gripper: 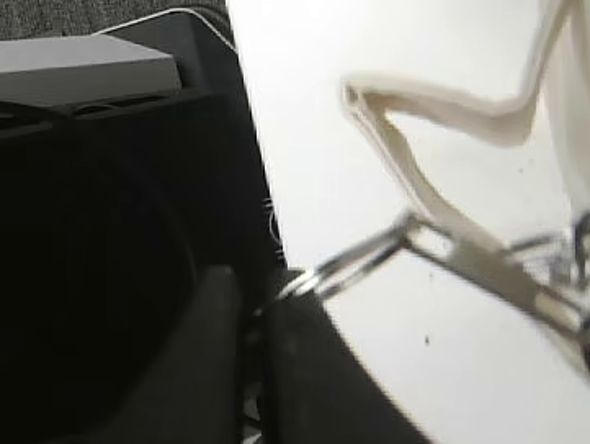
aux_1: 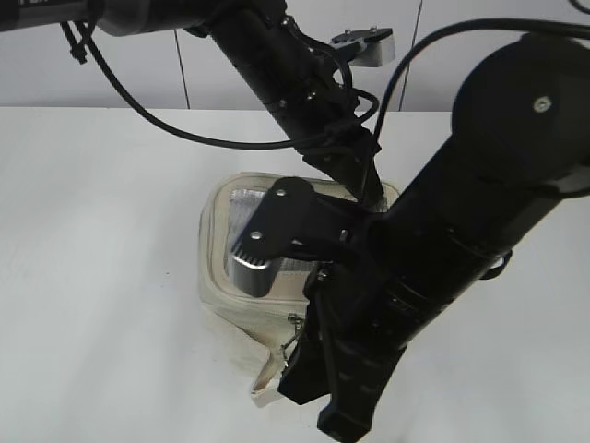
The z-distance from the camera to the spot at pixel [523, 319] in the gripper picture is 23.3 cm.
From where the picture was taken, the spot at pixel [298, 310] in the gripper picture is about 10.3 cm away.
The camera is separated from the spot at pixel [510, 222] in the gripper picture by 23.2 cm.
